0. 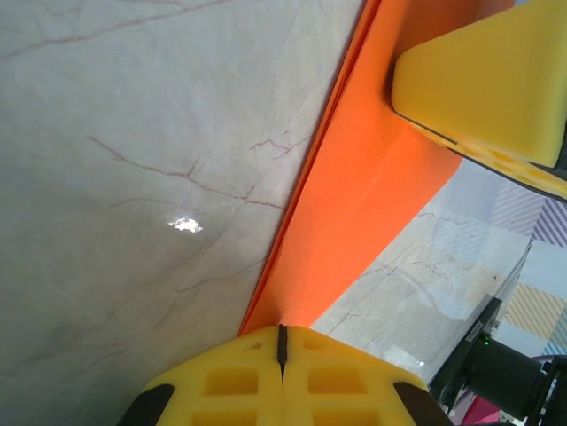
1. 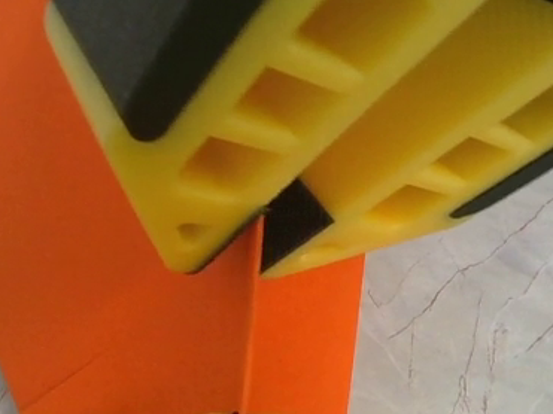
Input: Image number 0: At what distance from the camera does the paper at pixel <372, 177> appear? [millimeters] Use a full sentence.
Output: The image puts the paper at pixel <372, 177> at a depth of 102 millimetres.
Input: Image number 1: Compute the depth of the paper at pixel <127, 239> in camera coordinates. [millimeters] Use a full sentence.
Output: The camera's distance to the paper at pixel <127, 239> comes out to 126 millimetres.
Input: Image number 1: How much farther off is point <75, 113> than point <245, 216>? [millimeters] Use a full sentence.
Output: Point <75, 113> is farther from the camera than point <245, 216> by 61 millimetres.
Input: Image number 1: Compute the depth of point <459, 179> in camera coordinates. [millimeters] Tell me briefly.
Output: The camera sees point <459, 179> at a depth of 86 millimetres.
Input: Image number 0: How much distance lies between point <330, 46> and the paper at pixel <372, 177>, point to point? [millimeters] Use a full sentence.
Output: The distance separating point <330, 46> and the paper at pixel <372, 177> is roughly 42 millimetres.
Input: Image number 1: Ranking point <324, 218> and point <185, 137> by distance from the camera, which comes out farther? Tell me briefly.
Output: For point <324, 218> versus point <185, 137>, the deeper object is point <324, 218>.
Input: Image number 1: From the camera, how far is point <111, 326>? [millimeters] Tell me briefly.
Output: Point <111, 326> appears at a camera distance of 122 millimetres.
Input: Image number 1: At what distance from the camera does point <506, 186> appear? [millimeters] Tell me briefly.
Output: The z-distance from the camera to point <506, 186> is 91 millimetres.
